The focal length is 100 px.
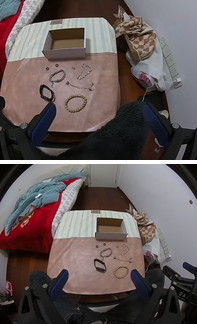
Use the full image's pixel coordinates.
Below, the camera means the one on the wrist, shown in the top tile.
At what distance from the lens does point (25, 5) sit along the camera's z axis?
21.50 inches

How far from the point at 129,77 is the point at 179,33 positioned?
0.59 meters

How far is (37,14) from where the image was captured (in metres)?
0.64

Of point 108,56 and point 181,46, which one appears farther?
point 181,46

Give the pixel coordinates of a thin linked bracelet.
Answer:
(84,71)

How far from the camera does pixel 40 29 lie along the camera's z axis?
0.49 m

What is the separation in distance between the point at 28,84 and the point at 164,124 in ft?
1.58

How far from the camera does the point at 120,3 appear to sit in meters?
1.38

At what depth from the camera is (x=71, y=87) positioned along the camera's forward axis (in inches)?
15.67

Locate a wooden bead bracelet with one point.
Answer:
[76, 103]

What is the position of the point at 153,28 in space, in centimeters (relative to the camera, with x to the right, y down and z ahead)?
(54.4, -49.8, 82.8)

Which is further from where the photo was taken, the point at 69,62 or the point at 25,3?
the point at 25,3

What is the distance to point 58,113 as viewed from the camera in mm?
360

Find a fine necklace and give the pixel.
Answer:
[80, 86]

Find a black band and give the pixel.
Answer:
(46, 92)

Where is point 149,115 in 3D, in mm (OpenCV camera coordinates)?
(51, 37, 92)

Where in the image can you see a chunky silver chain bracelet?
[57,75]

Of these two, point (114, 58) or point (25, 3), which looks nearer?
point (114, 58)

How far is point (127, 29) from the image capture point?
0.77 meters

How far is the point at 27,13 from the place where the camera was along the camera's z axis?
541 mm

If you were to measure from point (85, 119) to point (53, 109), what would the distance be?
28.5 cm

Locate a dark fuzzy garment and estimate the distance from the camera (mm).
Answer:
[109,135], 283 mm

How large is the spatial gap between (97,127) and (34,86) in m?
0.31
